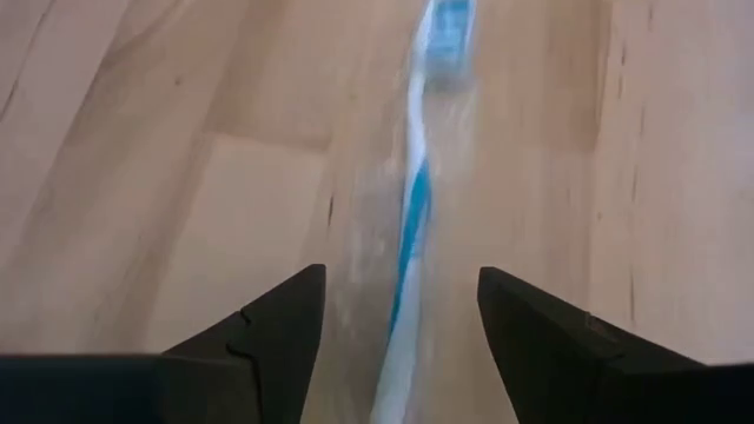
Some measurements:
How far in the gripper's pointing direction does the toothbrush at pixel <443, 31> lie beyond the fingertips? 2.7 inches
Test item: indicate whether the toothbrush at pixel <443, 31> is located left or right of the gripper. Right
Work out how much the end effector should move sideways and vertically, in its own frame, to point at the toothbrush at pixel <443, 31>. Right: 0.6 inches, up: 2.8 inches
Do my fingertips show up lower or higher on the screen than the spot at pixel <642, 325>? Higher
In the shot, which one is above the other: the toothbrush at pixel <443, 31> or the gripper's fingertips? The toothbrush at pixel <443, 31>
